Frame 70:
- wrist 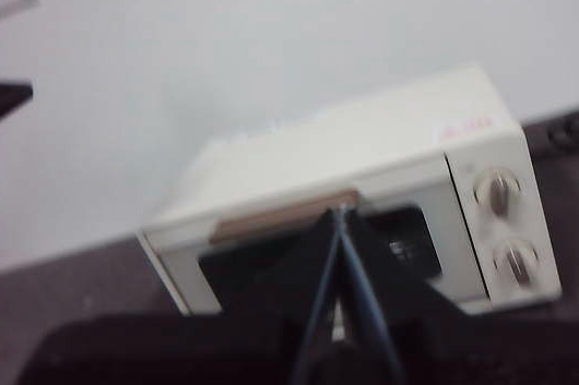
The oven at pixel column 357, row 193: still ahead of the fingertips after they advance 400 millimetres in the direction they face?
no

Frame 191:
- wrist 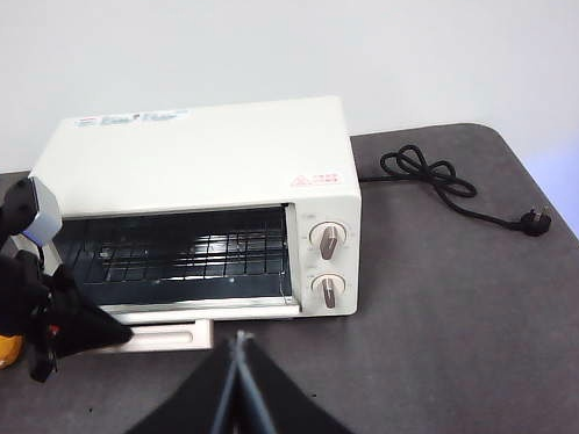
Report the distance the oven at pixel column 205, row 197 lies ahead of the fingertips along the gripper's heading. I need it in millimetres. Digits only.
383

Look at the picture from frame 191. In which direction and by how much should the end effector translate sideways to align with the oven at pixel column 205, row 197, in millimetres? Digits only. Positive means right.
-35

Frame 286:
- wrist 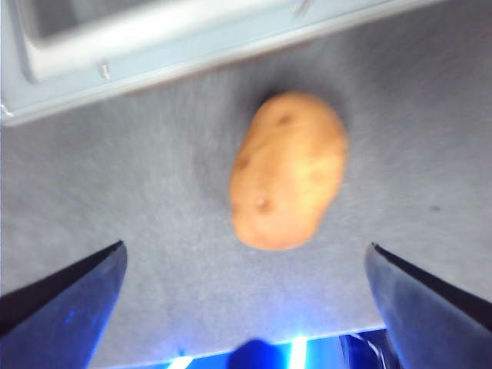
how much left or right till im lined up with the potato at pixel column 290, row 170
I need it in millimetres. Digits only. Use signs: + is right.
+21

